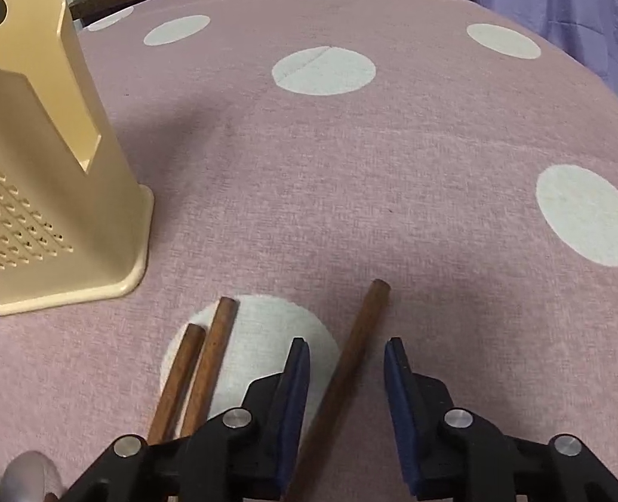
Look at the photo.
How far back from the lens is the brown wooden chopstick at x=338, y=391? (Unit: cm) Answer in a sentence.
That's 12.2cm.
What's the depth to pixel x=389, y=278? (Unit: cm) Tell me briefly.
Around 14.4cm.
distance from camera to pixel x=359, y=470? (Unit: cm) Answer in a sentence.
I'd say 10.7cm.
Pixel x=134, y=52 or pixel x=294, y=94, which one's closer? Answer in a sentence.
Pixel x=294, y=94 is closer.
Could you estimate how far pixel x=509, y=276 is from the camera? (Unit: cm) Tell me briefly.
Looks like 13.9cm.
